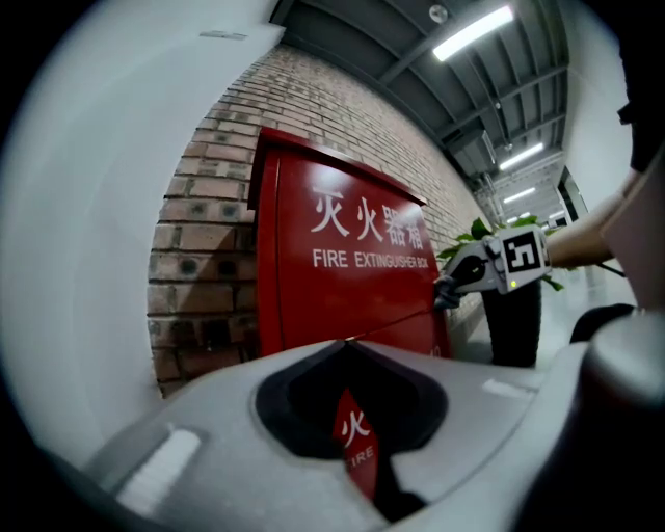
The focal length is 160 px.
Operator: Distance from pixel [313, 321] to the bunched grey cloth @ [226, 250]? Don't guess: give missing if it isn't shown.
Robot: missing
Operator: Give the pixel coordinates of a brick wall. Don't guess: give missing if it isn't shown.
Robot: [203, 259]
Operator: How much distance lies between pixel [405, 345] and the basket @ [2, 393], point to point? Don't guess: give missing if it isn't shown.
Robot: missing
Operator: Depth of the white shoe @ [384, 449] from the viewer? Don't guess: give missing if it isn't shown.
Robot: missing
